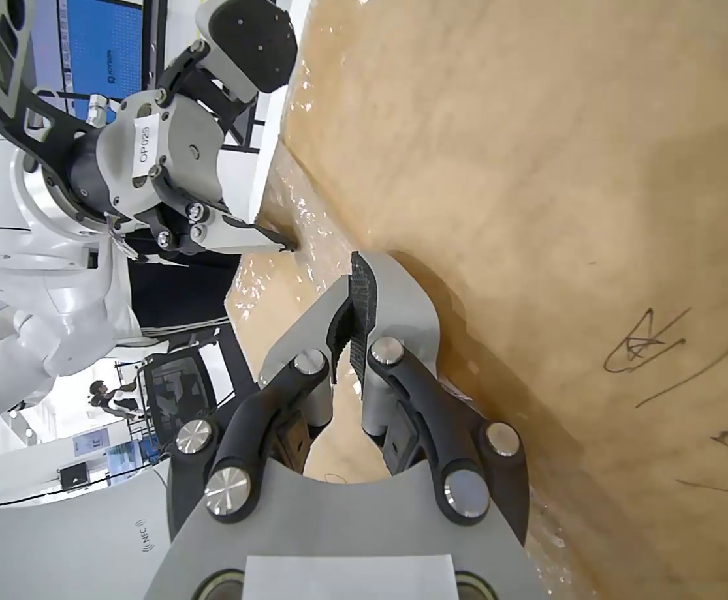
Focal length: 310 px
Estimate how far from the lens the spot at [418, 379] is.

about 8.1 centimetres

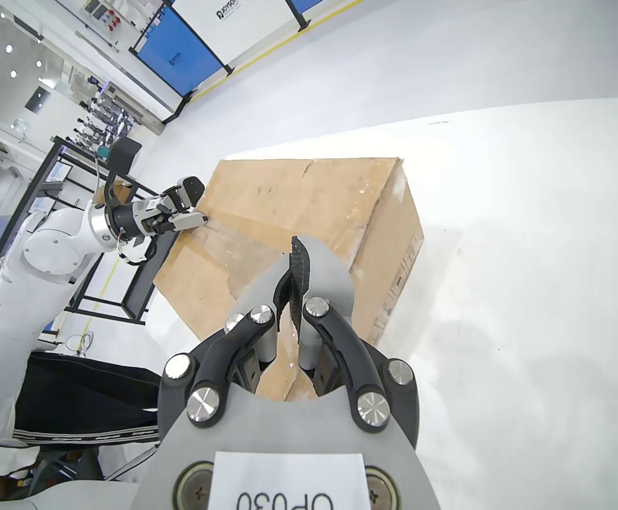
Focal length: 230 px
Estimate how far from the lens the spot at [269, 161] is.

about 31.3 centimetres

